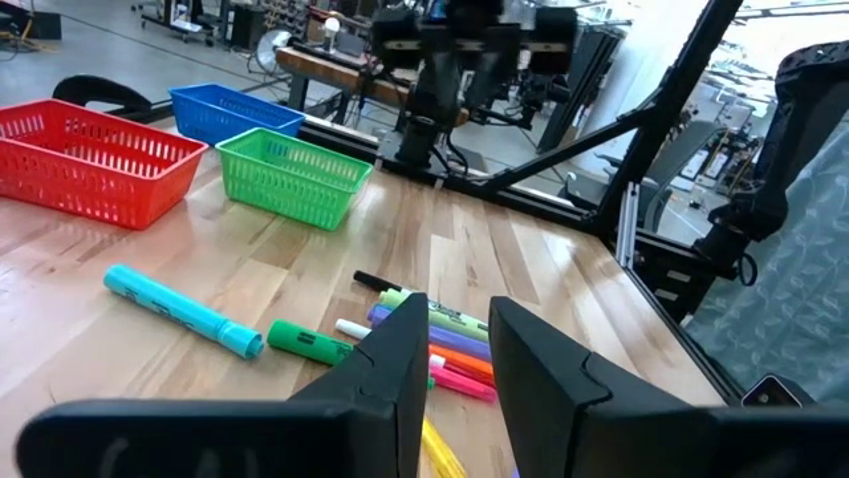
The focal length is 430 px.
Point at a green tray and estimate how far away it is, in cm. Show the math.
Position in the image: (293, 178)
Opposite edges: (220, 155), (353, 197)
Size in the image = √((353 − 220)² + (197 − 155)²) = 139 px
Actual size ≈ 14.5 cm
Depth = focal length × actual size / size in the image = 430 × 14.5 / 139 = 44.9 cm
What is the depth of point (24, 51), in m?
2.433
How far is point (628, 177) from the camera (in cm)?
73.7
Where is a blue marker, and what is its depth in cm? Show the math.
Position in the image: (128, 283)
Opposite edges: (106, 272), (260, 350)
Size in the image = √((260 − 106)² + (350 − 272)²) = 173 px
Actual size ≈ 12.4 cm
Depth = focal length × actual size / size in the image = 430 × 12.4 / 173 = 30.8 cm
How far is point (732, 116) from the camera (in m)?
3.226
